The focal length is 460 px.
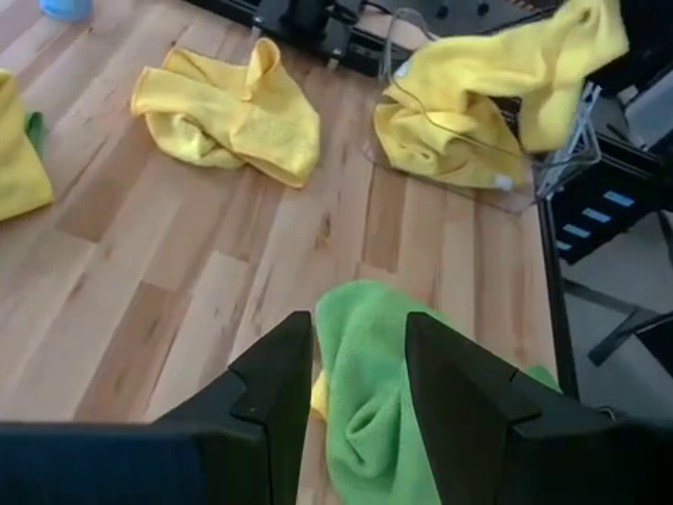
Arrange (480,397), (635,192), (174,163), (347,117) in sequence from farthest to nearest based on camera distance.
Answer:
(635,192) → (347,117) → (174,163) → (480,397)

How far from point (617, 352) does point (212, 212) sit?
1861 mm

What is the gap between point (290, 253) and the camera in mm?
433

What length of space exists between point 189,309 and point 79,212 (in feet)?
0.425

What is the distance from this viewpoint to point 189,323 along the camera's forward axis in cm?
36.4

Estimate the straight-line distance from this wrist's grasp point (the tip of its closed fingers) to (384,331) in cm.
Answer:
25.8

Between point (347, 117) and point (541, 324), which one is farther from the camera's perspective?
point (347, 117)

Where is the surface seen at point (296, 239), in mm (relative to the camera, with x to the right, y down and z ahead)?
(-39, -13, 443)

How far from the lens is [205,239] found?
0.410m

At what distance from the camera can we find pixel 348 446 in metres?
0.321

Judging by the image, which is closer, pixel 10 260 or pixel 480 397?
pixel 480 397

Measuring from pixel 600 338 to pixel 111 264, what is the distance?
1904 mm

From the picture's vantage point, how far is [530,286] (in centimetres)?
51.7

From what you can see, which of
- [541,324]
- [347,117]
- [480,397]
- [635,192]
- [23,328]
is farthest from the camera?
[635,192]

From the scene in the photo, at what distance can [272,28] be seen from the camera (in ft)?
1.912

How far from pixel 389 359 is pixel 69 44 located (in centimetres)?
46.8

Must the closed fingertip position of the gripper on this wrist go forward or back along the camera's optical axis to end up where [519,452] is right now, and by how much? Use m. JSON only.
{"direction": "back", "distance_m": 0.050}

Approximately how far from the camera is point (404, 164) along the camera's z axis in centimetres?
53.6

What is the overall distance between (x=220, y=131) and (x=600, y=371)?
1.752 metres

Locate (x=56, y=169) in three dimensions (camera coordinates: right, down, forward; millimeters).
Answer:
(-250, -75, 396)

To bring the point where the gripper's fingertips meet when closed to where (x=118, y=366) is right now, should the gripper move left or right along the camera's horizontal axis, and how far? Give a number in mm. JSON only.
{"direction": "left", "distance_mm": 168}

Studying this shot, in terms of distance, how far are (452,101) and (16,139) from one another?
1.401 ft

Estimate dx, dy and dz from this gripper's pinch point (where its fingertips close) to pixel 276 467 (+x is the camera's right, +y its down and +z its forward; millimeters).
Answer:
(-15, 9, -48)

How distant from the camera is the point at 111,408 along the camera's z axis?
12.28 inches

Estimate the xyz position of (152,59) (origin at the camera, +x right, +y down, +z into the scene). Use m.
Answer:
(-0.210, -0.219, 0.509)

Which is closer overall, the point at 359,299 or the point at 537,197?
the point at 359,299

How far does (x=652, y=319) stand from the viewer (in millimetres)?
1713
